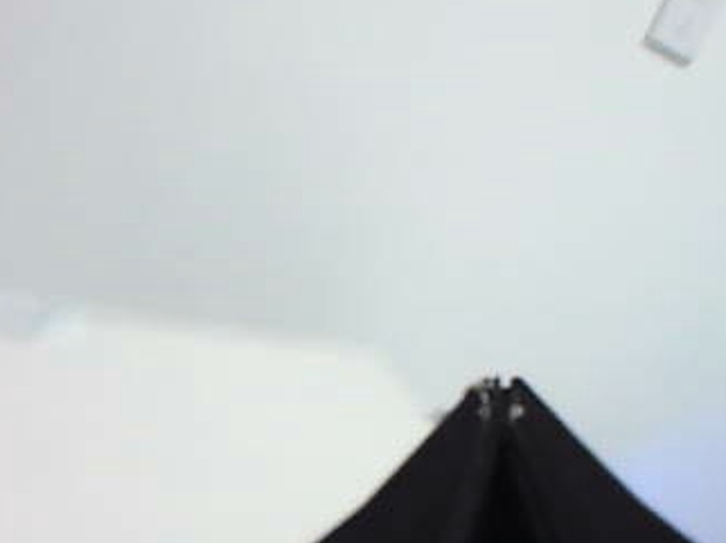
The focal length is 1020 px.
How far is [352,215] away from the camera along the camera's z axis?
3.101ft

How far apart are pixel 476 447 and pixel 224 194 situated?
2.537 feet

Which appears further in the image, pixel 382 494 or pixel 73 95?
pixel 73 95

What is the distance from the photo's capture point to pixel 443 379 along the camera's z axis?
3.655 ft

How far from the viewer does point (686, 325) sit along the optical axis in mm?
1283

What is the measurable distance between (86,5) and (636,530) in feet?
2.343

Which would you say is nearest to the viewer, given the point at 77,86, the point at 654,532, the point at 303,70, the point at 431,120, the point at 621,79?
the point at 654,532

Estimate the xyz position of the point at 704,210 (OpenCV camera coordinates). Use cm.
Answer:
(41.0, -7.2, 119.3)

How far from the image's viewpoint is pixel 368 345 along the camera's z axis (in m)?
1.036

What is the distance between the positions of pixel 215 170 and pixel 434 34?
8.78 inches

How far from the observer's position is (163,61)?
785 mm

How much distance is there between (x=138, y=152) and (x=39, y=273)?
0.118 m

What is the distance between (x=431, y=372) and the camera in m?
1.100

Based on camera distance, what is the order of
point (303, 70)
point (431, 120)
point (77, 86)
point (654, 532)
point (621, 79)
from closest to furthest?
point (654, 532) < point (77, 86) < point (303, 70) < point (431, 120) < point (621, 79)

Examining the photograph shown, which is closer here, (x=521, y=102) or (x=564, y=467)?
(x=564, y=467)

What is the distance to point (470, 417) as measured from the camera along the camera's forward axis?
118 mm

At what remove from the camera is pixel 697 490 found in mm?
1477

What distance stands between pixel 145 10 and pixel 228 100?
9.9 centimetres

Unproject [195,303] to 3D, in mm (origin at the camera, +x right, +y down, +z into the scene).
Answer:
(-142, 26, 907)

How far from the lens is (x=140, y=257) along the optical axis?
2.815 ft

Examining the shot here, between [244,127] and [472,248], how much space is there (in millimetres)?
300

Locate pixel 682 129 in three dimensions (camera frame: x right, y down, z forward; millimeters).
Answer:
(355, -158, 1104)

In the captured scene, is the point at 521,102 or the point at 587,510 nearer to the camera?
the point at 587,510
